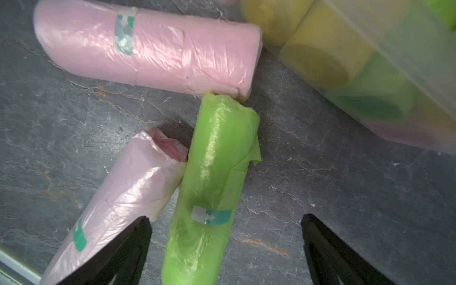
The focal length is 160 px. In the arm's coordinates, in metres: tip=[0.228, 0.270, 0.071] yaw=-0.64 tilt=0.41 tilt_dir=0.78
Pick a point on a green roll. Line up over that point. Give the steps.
Green roll: at (225, 145)
Where the gripper would land: (223, 213)
Gap right in the image ≈ 0.000 m
Gap up in the image ≈ 0.046 m
Image right, in the arm's axes = (cos(yaw), sin(yaw)) = (cos(-0.64), sin(-0.64)) = (0.802, -0.597)
Image up, in the arm's axes = (-sin(yaw), cos(yaw)) = (0.597, 0.802)
Move = gap right × image right + gap up × image up = 0.000 × (0.802, -0.597) + 0.046 × (0.597, 0.802) = (0.027, 0.037) m
Target = tip + move = (0.228, 0.270) + (0.027, 0.037) = (0.255, 0.307) m
Length of the move = √(0.027² + 0.037²) = 0.046 m
Lined up to begin with (within 0.02 m)? 0.046 ≥ 0.02, so no
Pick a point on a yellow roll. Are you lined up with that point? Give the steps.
Yellow roll: at (326, 52)
Where the gripper would land: (223, 213)
Gap right in the image ≈ 0.066 m
Gap up in the image ≈ 0.103 m
Image right, in the arm's axes = (cos(yaw), sin(yaw)) = (cos(-0.64), sin(-0.64)) = (0.802, -0.597)
Image up, in the arm's axes = (-sin(yaw), cos(yaw)) = (0.597, 0.802)
Move = gap right × image right + gap up × image up = 0.066 × (0.802, -0.597) + 0.103 × (0.597, 0.802) = (0.114, 0.043) m
Target = tip + move = (0.228, 0.270) + (0.114, 0.043) = (0.342, 0.313) m
Length of the move = √(0.114² + 0.043²) = 0.122 m
Lined up (within 0.02 m)? 0.122 ≥ 0.02, so no
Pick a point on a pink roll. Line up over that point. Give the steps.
Pink roll: at (189, 54)
Where the gripper would land: (223, 213)
Gap right in the image ≈ -0.024 m
Gap up in the image ≈ 0.101 m
Image right, in the arm's axes = (cos(yaw), sin(yaw)) = (cos(-0.64), sin(-0.64)) = (0.802, -0.597)
Image up, in the arm's axes = (-sin(yaw), cos(yaw)) = (0.597, 0.802)
Move = gap right × image right + gap up × image up = -0.024 × (0.802, -0.597) + 0.101 × (0.597, 0.802) = (0.041, 0.095) m
Target = tip + move = (0.228, 0.270) + (0.041, 0.095) = (0.269, 0.365) m
Length of the move = √(0.041² + 0.095²) = 0.103 m
Lined up to begin with (within 0.02 m)? 0.103 ≥ 0.02, so no
